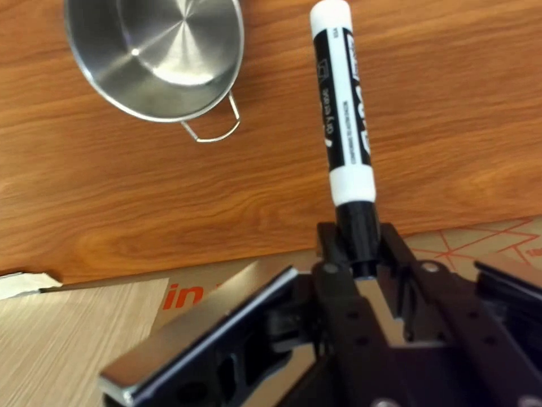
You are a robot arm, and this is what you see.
Please determine how far apart the desk seen at (464, 113) and the surface at (79, 335) are. (in cm) No need to be exact.
Around 36 centimeters.

Do you think the surface at (508, 275) or the pot seen at (165, 98) is closer to the camera?
The surface at (508, 275).

Which sits further from the lens, the surface at (179, 379) or the desk seen at (464, 113)?
The desk seen at (464, 113).

